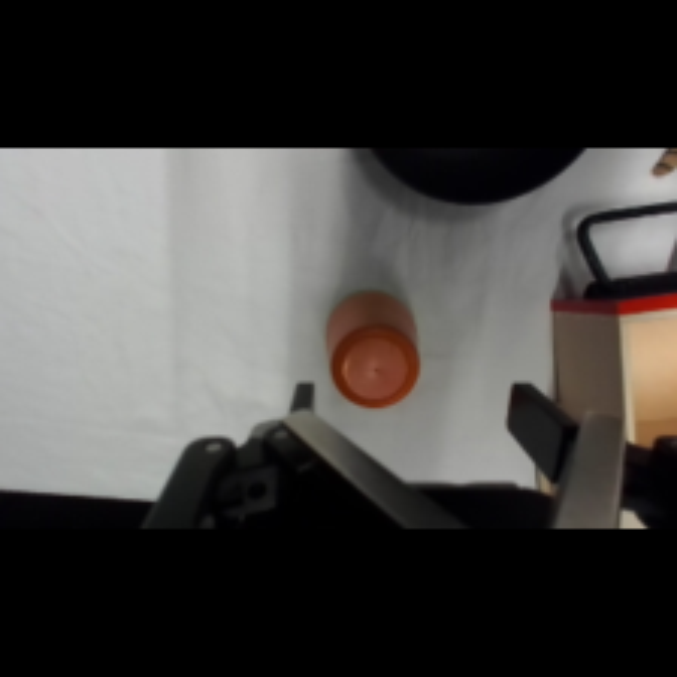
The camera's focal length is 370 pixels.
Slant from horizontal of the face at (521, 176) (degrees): 64
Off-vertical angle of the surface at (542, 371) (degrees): 90
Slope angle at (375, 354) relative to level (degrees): 2
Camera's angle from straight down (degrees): 14
